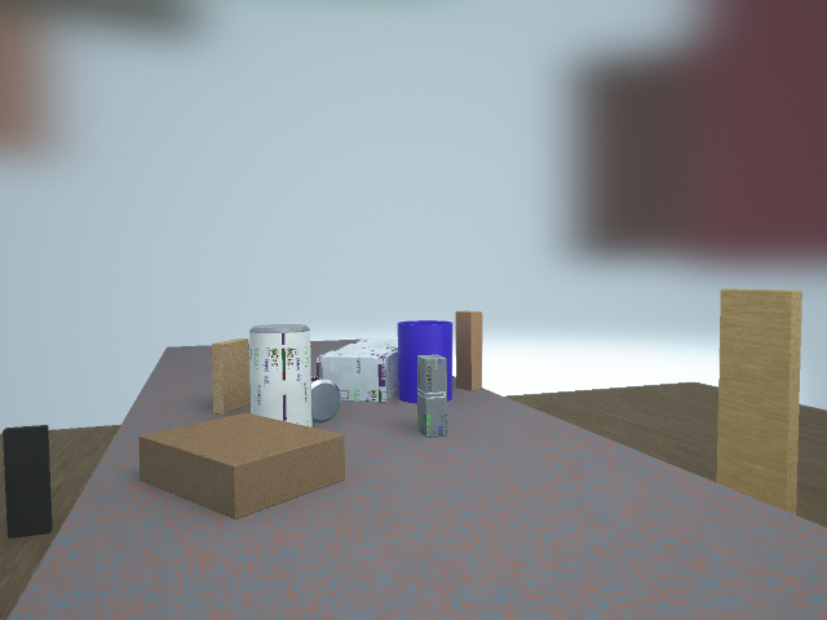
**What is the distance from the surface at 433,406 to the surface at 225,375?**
29.4 cm

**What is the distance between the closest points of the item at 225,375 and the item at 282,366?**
10.9 cm

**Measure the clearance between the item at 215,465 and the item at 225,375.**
18.8 cm

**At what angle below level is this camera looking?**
3 degrees

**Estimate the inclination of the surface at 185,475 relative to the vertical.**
0 degrees

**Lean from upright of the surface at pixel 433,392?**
0 degrees

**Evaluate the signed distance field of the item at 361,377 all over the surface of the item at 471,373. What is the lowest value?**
8.1 cm

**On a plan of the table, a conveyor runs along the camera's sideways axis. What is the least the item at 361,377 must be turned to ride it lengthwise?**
79 degrees

